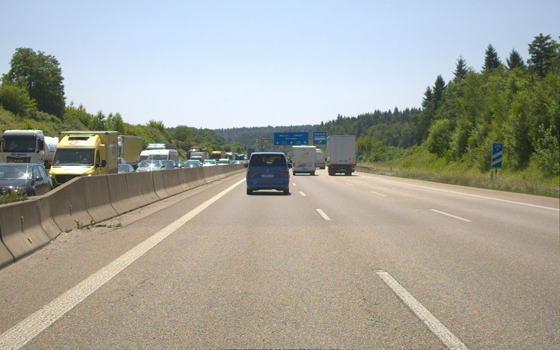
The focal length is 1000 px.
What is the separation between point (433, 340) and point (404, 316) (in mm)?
1222

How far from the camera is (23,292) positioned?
11247 mm

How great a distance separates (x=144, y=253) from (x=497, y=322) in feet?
25.8

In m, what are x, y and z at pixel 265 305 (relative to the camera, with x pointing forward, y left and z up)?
(10.24, 0.13, -1.36)

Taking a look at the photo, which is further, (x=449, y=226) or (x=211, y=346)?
(x=449, y=226)

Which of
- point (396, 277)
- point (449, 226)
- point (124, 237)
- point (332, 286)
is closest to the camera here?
point (332, 286)

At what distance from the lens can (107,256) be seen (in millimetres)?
15233

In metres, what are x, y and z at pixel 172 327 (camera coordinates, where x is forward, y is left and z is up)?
(8.90, 0.94, -1.39)

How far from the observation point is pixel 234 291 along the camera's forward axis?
11332 mm

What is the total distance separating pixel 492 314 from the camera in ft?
32.0

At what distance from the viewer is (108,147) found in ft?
144

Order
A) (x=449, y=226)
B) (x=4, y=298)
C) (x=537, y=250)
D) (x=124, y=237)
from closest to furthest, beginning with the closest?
(x=4, y=298) < (x=537, y=250) < (x=124, y=237) < (x=449, y=226)

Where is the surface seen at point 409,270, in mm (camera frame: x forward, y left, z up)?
(13494, -1776, -1330)

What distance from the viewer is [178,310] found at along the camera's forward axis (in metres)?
9.91

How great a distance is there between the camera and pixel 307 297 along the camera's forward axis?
10.9 meters

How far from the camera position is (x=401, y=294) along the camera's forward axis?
36.5 ft

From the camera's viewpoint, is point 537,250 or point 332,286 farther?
point 537,250

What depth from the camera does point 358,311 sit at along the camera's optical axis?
9911mm

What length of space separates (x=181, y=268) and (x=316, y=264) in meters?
1.93

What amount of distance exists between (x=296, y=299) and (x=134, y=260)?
4643mm

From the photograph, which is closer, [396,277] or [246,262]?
[396,277]

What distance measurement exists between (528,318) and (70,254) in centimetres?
834

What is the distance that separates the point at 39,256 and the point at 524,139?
54.5m
